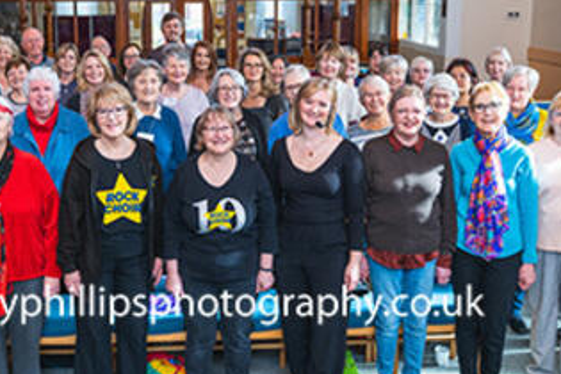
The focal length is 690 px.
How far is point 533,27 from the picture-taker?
1096 centimetres

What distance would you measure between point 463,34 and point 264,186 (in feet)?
28.8

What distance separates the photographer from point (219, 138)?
3.02 meters

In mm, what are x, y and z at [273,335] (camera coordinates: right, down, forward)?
(-47, 799, 3857)

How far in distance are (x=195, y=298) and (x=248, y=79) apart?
1930mm

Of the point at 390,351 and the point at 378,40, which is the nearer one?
the point at 390,351

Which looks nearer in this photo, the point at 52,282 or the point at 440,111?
the point at 52,282

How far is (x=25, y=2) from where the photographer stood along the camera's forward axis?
34.8 feet

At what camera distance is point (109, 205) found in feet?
10.0

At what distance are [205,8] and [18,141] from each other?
28.5ft

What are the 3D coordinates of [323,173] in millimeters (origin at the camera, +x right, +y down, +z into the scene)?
(182, -62, 3071)

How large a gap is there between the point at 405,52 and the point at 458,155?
11452 millimetres

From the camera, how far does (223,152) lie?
3070 millimetres

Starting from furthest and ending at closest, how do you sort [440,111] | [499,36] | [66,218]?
[499,36], [440,111], [66,218]

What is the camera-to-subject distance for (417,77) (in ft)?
18.7

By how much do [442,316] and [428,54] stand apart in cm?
946

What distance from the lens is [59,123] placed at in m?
3.64

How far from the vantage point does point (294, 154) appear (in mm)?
3173

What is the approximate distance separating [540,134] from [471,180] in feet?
5.06

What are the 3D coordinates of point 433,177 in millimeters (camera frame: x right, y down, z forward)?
(685, -50, 3230)

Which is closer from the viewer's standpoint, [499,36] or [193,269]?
[193,269]

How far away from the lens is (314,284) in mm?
3208

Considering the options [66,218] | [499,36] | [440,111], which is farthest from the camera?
[499,36]
